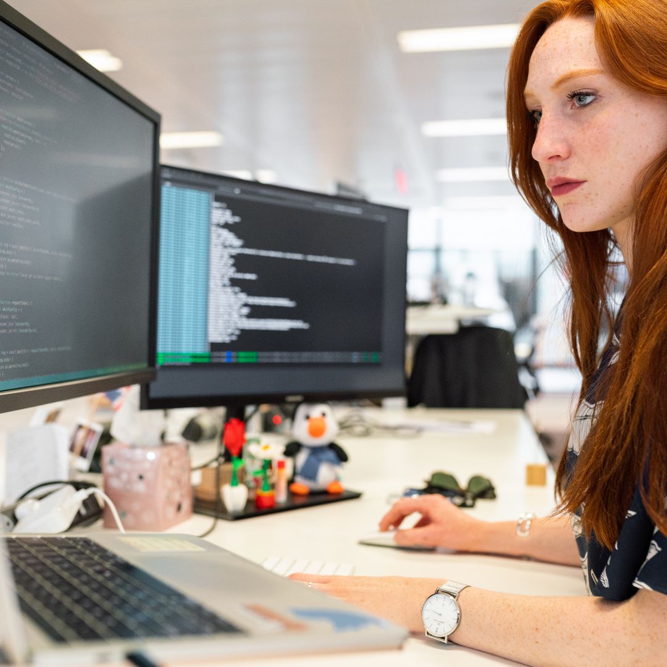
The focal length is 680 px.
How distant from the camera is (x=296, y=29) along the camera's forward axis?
12.7 feet

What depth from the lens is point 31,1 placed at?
2.15m

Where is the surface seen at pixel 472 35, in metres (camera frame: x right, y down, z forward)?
(0.81, -1.75, 3.97)

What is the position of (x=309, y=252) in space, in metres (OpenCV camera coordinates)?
(-0.05, -0.15, 1.28)

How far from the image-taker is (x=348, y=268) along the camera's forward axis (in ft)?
4.40

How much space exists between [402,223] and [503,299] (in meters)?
8.85

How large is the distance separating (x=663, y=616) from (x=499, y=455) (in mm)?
1060

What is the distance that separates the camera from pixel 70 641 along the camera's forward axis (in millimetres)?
363

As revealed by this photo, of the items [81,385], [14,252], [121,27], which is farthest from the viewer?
[121,27]

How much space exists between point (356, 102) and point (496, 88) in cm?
107

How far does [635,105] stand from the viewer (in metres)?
0.69

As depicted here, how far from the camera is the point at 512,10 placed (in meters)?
3.56

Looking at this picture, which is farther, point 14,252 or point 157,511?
point 157,511

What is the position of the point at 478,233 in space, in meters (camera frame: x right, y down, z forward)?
(2.39, -1.65, 11.20)

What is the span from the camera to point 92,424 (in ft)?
4.04

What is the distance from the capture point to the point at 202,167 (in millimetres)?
7207

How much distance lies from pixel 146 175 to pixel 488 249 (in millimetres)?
10348

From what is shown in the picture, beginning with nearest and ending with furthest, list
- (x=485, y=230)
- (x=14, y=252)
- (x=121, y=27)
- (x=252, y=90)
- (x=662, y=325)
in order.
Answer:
1. (x=662, y=325)
2. (x=14, y=252)
3. (x=121, y=27)
4. (x=252, y=90)
5. (x=485, y=230)

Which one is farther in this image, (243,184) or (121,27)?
(121,27)

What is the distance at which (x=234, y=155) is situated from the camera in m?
6.98

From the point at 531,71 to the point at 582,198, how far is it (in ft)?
0.59

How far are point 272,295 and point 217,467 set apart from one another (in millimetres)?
324
